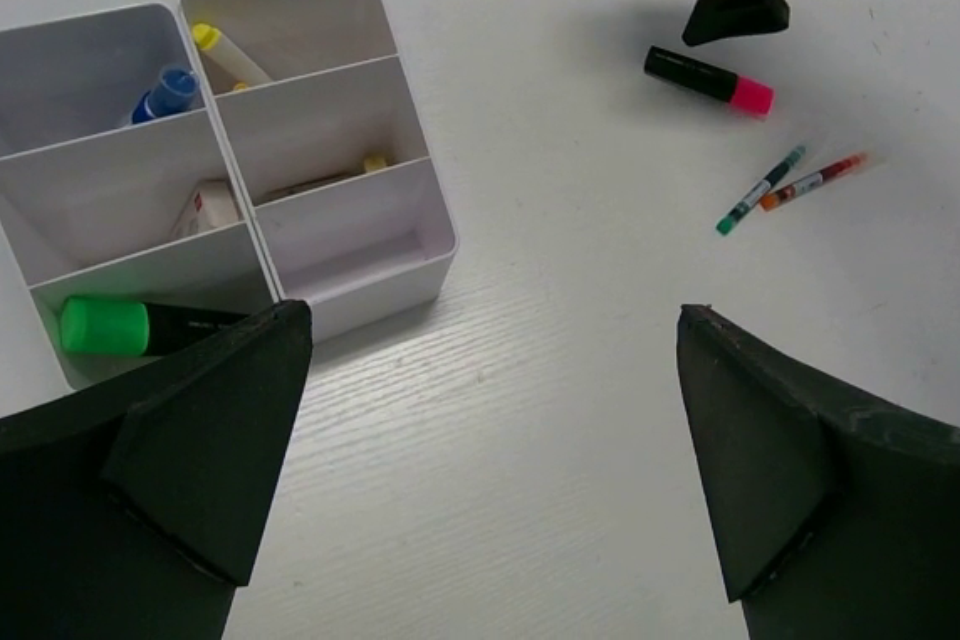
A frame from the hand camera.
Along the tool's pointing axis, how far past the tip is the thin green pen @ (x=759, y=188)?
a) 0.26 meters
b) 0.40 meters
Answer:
a)
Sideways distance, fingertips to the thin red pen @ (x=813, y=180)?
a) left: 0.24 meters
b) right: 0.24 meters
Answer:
b)
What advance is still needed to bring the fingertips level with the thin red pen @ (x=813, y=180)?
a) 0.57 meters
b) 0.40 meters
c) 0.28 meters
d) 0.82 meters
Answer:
c)
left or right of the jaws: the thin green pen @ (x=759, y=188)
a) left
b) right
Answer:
b)
